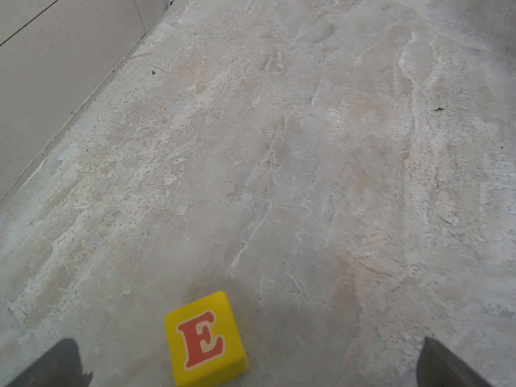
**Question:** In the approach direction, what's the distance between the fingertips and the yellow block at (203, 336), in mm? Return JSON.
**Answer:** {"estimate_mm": 34}

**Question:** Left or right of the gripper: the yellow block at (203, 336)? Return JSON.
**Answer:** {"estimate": "left"}

